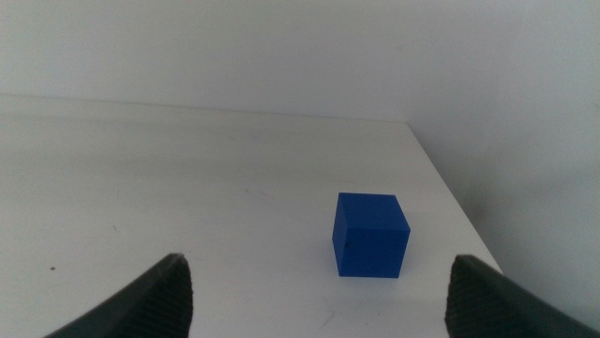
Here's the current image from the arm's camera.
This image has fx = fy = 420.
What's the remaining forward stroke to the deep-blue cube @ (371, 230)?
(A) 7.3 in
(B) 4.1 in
A
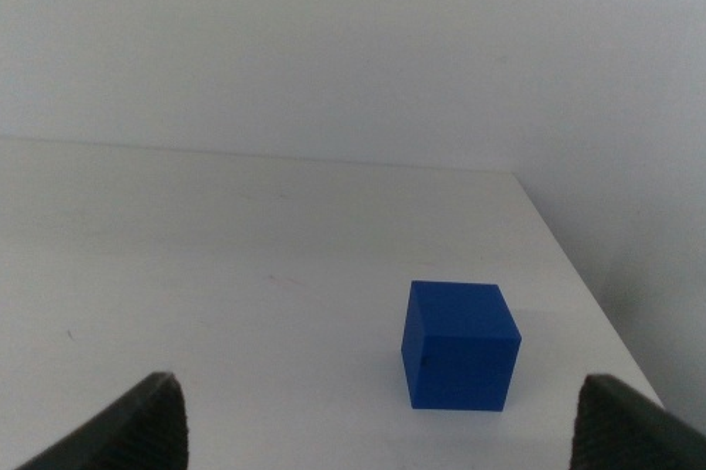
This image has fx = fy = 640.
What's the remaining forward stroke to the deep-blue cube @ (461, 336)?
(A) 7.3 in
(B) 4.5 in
A
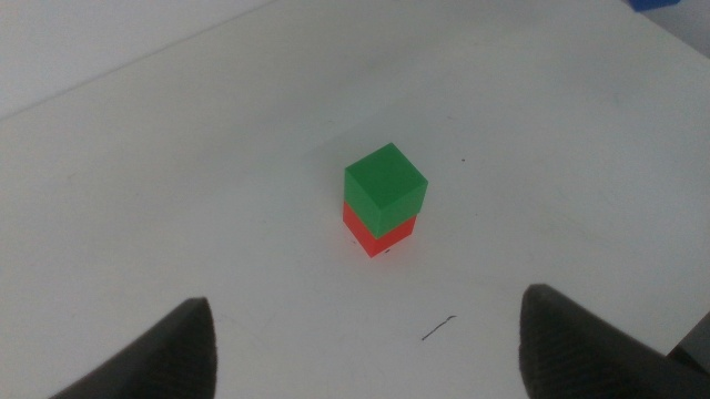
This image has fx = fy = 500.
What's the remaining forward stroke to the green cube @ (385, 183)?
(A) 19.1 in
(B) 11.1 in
B
